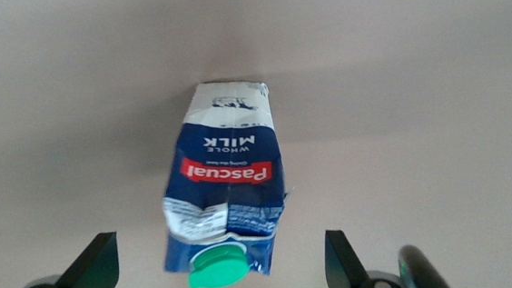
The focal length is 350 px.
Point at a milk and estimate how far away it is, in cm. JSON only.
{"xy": [222, 183], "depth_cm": 18.9}
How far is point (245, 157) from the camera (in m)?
0.210
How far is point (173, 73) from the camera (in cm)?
35.6
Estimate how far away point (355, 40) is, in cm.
34.2
